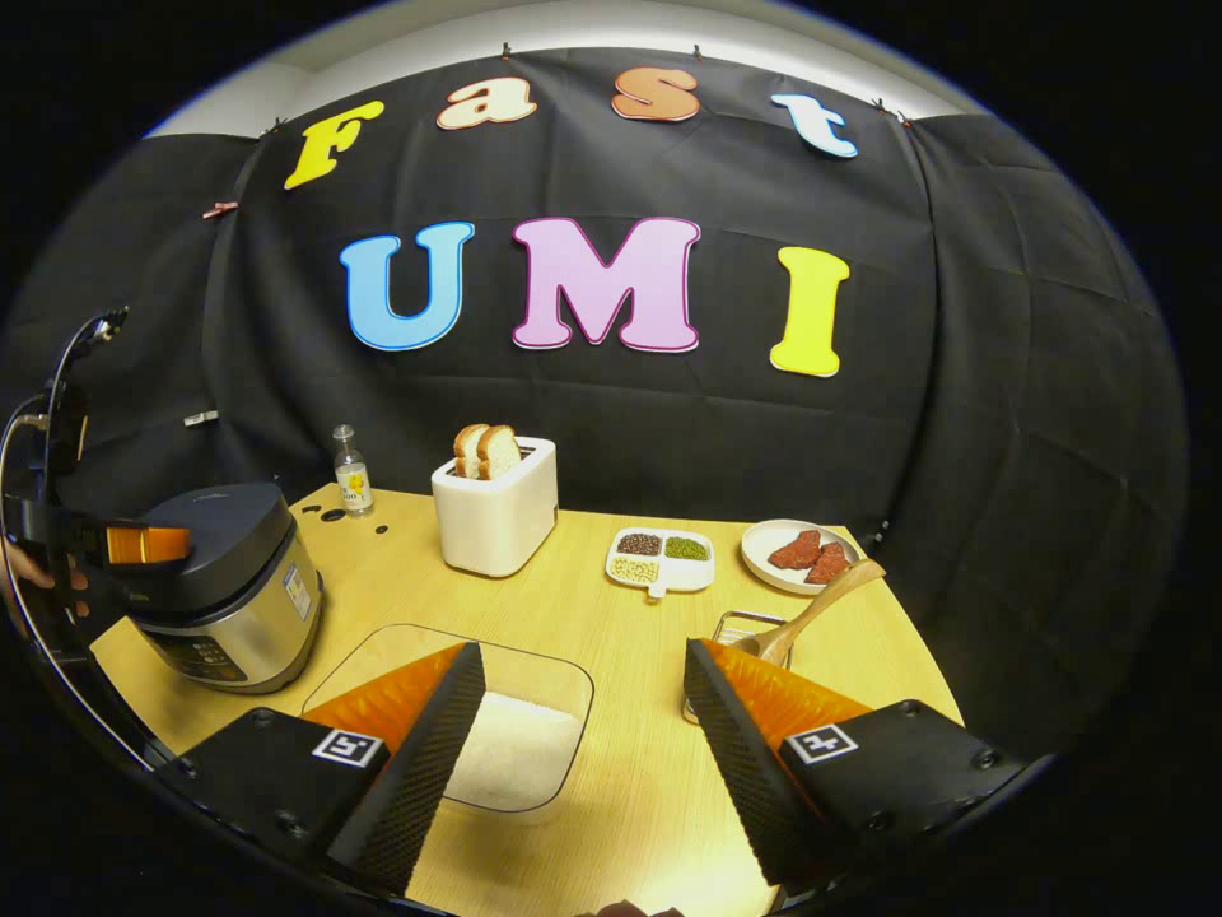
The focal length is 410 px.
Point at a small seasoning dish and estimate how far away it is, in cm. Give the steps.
Position in the image: (662, 558)
Edge pixels: (605, 560), (714, 568)
Apparent span = √((714 − 605)² + (568 − 560)²) = 109 px
Real span ≈ 16.3 cm
Distance = focal length × real span / apparent span = 410 × 16.3 / 109 = 61.3 cm
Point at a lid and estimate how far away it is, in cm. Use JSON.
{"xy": [238, 517], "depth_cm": 30.1}
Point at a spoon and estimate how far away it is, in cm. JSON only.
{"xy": [769, 645], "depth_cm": 29.1}
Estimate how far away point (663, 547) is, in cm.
62.4
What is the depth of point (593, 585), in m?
0.543
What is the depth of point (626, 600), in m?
0.511
